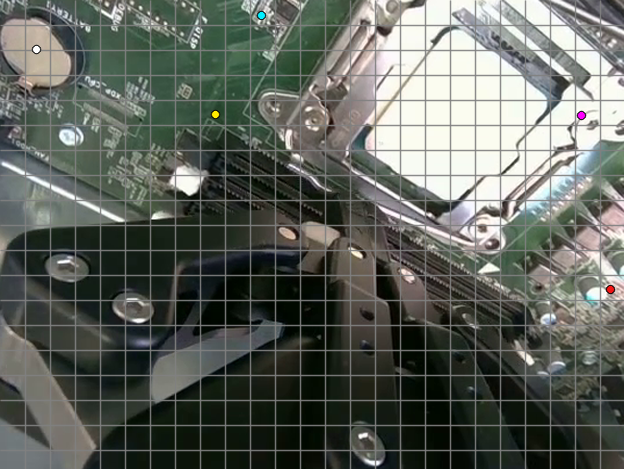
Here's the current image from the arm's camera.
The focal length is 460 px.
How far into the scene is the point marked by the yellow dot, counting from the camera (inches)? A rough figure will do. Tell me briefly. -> Maybe 6 inches.
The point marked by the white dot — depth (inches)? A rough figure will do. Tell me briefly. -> Roughly 5 inches from the viewpoint.
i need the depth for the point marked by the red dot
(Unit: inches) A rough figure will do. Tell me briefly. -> Its depth is about 7 inches.
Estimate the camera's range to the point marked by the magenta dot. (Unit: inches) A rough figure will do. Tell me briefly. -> Somewhere near 5 inches.
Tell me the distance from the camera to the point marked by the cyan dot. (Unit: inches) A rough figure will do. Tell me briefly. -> It's 5 inches away.
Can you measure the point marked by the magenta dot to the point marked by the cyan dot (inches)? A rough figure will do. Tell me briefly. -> 4 inches or so.
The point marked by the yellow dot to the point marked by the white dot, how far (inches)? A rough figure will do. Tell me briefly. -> Roughly 2 inches in a straight line.
